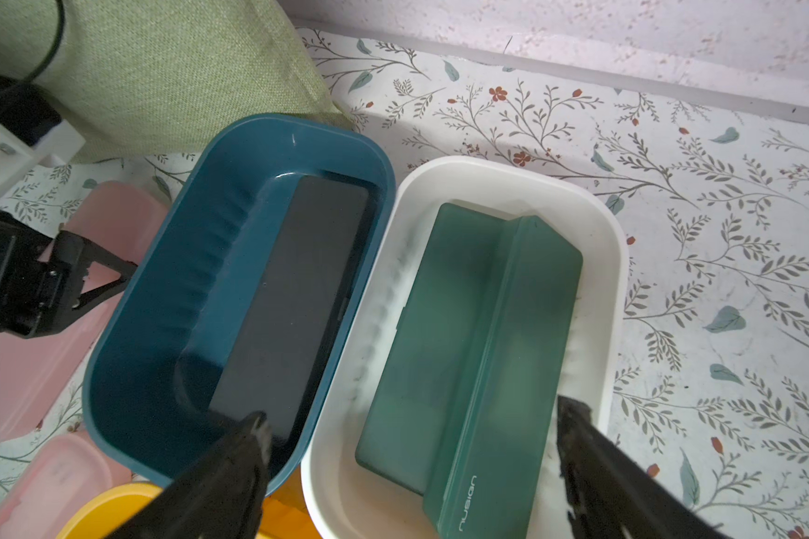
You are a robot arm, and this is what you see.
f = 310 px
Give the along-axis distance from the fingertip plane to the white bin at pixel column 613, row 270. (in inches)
Estimated 4.8 inches.
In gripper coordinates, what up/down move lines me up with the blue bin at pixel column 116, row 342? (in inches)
It's 2.4 inches down.
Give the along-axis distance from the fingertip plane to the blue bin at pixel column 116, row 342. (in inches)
Estimated 4.1 inches.
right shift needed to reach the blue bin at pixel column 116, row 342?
No.
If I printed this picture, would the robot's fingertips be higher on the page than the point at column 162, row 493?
Yes.
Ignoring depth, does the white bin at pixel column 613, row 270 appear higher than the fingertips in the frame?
Yes.
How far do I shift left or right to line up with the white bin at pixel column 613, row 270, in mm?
133 millimeters right, roughly.
